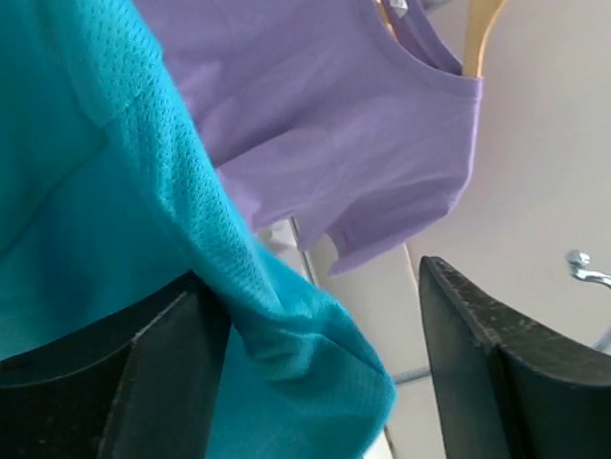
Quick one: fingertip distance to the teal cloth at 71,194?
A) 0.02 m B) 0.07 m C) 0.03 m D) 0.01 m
B)

